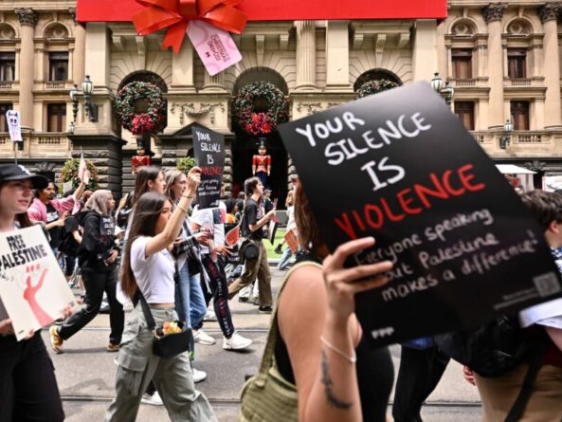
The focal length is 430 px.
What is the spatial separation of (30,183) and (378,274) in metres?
2.18

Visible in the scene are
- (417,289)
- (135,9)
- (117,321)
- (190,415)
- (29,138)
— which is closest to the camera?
(417,289)

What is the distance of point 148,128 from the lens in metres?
19.9

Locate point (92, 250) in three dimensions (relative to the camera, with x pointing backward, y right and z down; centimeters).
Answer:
(-520, -234, 49)

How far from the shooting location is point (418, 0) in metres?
20.7

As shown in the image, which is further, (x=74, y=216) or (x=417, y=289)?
(x=74, y=216)

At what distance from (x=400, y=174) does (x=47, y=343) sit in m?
5.86

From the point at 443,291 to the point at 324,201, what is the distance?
0.40m

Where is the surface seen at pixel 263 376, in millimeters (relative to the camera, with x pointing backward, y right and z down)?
(-1473, -60, 563)

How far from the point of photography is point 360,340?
134cm

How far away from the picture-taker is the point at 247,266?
22.6 ft

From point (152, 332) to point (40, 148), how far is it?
28827 millimetres

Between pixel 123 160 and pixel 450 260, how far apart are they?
87.1ft

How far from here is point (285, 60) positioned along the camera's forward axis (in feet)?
71.2

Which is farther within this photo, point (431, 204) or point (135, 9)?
point (135, 9)

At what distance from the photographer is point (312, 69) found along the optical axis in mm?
20960

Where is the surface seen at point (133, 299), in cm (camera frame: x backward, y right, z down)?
(-332, -116, 69)

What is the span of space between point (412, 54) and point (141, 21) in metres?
13.0

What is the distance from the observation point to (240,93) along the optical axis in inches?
805

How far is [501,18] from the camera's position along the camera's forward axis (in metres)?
29.3

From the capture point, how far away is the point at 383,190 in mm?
1199

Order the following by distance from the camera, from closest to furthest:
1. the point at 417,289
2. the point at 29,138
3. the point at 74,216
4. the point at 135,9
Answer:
the point at 417,289 → the point at 74,216 → the point at 135,9 → the point at 29,138

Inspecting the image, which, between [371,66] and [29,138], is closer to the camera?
[371,66]
